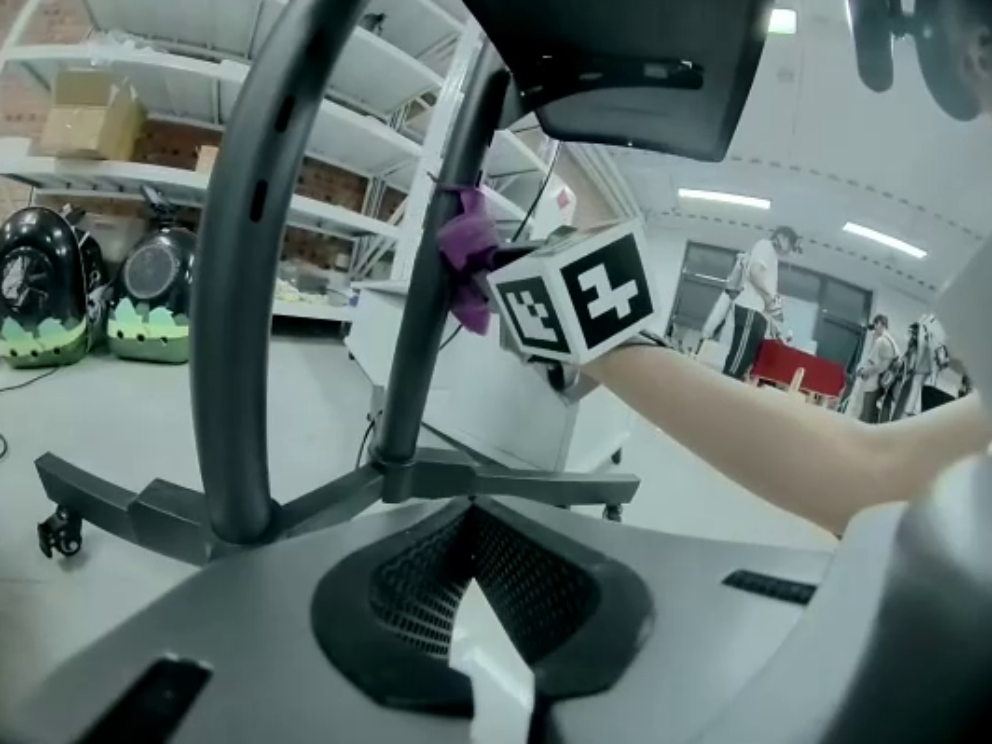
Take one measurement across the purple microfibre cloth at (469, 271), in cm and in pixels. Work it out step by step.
True size ≈ 15.3 cm
Edges: (467, 186), (471, 331)
Apparent size = √((471 − 467)² + (331 − 186)²) = 145 px
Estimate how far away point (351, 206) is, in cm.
158.9
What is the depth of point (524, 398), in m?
0.504
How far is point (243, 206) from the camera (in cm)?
10.8
